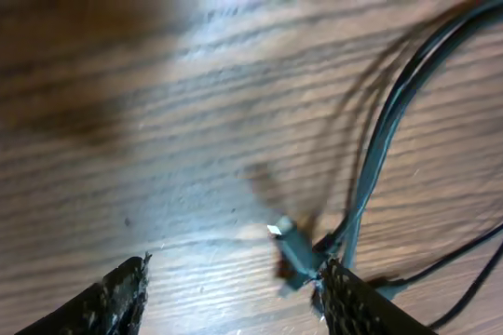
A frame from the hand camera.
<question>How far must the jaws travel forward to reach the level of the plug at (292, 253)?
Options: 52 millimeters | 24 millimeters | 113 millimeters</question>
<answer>52 millimeters</answer>
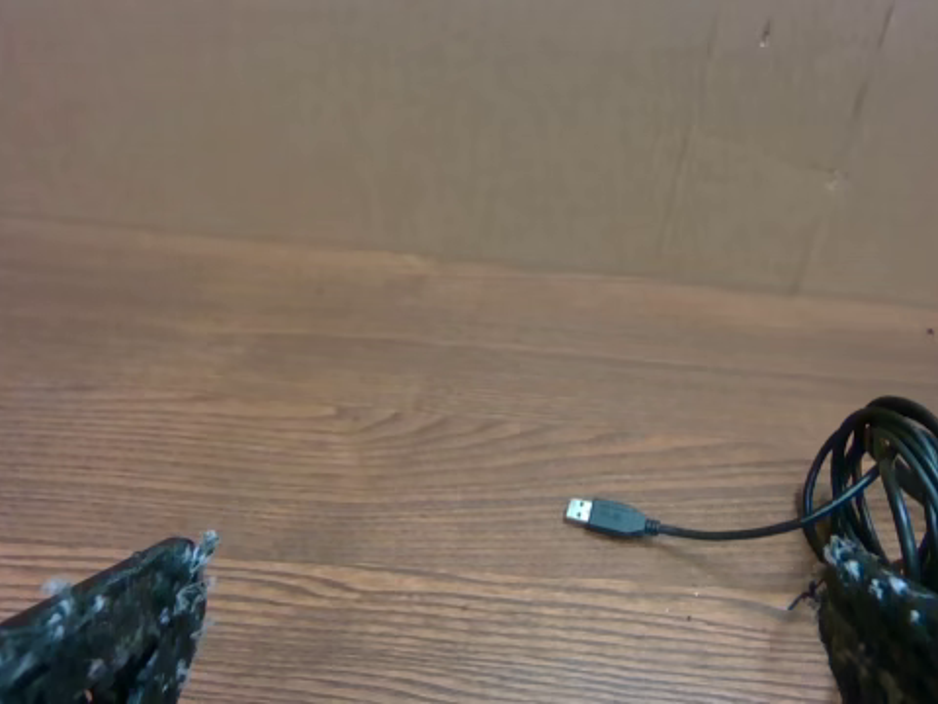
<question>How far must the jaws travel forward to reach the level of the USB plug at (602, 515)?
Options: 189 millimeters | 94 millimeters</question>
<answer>189 millimeters</answer>
